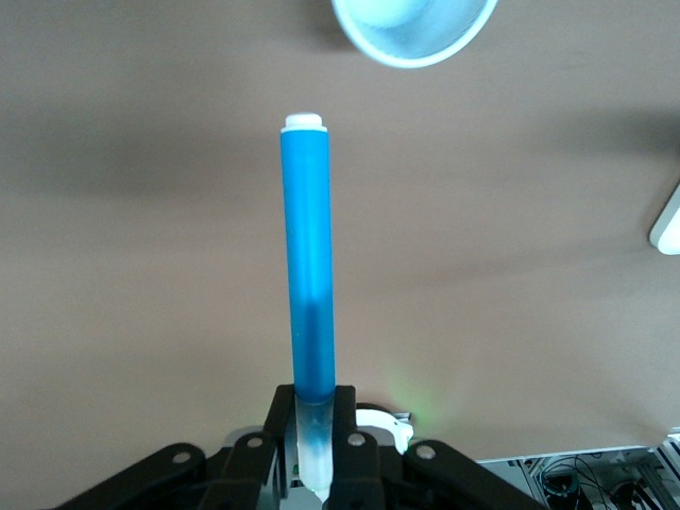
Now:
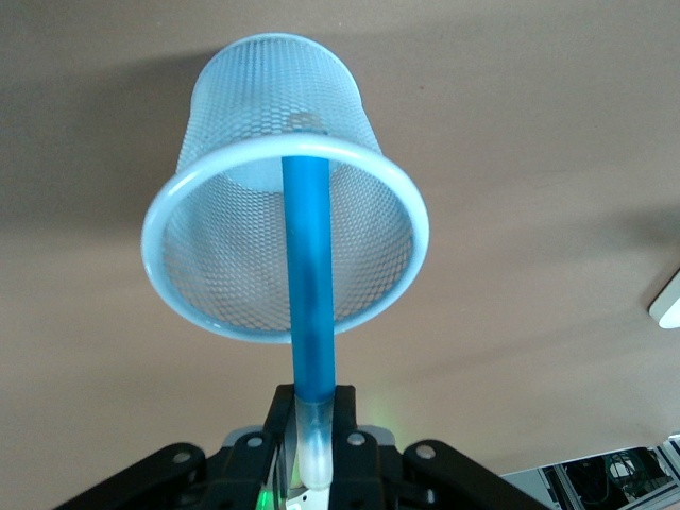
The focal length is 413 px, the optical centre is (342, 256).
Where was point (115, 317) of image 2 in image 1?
[217, 137]
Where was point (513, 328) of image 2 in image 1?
[531, 233]
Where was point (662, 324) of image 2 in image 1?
[662, 249]
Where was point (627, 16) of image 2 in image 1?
out of view
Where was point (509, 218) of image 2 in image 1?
[538, 96]
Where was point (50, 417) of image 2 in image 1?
[127, 253]
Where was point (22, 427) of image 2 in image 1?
[101, 260]
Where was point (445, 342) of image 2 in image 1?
[472, 236]
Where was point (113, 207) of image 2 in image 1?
[252, 18]
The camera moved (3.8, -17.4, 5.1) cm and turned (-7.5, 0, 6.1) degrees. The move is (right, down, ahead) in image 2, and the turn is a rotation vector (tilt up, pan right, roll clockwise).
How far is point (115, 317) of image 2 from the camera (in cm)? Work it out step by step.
Same point in image 1: (217, 137)
Lens distortion: small
Corrected for the turn = (217, 137) rotated by (7.5, 0, -6.1) degrees = (196, 91)
Parallax in y = 91 − 317 = -226 px
Pixels from centre = 91 − 256 = -165 px
Depth = (focal length × move down − pixels from centre × move ahead) / parallax = (413 × (-17.4) − (-165) × 5.1) / (-226) = (-7186.2 − (-841.5)) / (-226) = -6344.7 / (-226) = 28.1 cm
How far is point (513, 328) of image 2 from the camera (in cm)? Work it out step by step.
Same point in image 1: (531, 233)
Lens distortion: small
Corrected for the turn = (531, 233) rotated by (7.5, 0, -6.1) degrees = (528, 158)
Parallax in y = 158 − 328 = -170 px
Pixels from centre = 158 − 256 = -98 px
Depth = (focal length × move down − pixels from centre × move ahead) / parallax = (413 × (-17.4) − (-98) × 5.1) / (-170) = (-7186.2 − (-499.8)) / (-170) = -6686.4 / (-170) = 39.3 cm
